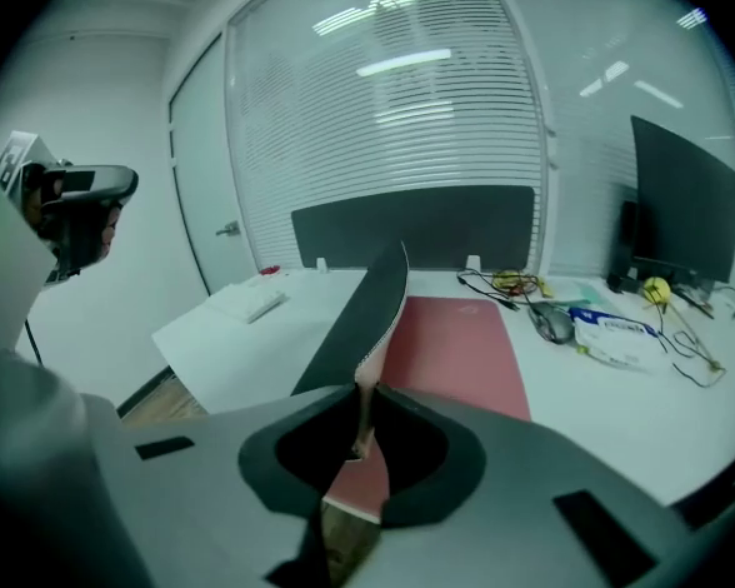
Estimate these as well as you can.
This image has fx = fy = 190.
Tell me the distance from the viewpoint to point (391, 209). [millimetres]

~524 mm

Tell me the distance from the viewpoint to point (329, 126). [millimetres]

~506 mm

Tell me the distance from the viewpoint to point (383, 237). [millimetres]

~575 mm

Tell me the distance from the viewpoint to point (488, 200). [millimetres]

~412 mm

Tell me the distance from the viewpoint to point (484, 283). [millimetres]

~445 mm

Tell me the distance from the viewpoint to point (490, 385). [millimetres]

~202 mm

